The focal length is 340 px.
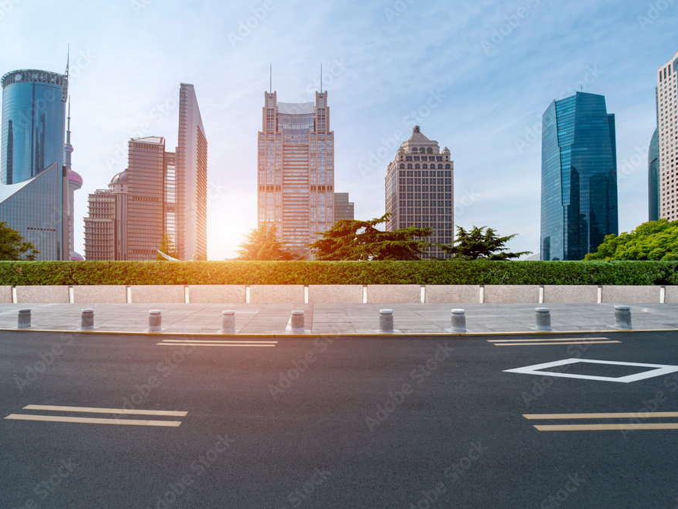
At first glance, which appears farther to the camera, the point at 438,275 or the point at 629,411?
the point at 438,275

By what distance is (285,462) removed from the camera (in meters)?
3.49

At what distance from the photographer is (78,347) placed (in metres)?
8.78

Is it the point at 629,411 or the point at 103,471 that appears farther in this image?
the point at 629,411

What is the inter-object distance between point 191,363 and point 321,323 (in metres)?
5.10

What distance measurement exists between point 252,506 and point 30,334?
11280 millimetres

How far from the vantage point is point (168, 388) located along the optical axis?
5742mm

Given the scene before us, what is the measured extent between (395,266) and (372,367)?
11396mm

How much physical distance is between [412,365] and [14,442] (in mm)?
6025

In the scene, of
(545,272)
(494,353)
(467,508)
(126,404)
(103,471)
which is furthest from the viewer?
(545,272)

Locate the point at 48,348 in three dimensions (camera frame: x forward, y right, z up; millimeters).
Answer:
(8677, -7191, -2343)

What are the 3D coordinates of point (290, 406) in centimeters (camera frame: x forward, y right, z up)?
(493, -69, -219)

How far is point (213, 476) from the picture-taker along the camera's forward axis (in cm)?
330

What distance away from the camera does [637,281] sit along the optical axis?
17453mm

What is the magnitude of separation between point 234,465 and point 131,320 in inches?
433

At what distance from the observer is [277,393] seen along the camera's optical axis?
17.9ft

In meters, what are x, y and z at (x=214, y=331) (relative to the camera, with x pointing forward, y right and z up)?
(10.60, -3.81, -2.39)

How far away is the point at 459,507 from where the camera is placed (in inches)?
111

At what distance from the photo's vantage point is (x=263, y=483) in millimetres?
3189

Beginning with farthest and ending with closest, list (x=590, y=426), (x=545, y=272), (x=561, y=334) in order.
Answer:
(x=545, y=272)
(x=561, y=334)
(x=590, y=426)

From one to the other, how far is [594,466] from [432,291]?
549 inches

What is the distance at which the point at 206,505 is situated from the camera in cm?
292

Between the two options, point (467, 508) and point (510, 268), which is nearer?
point (467, 508)
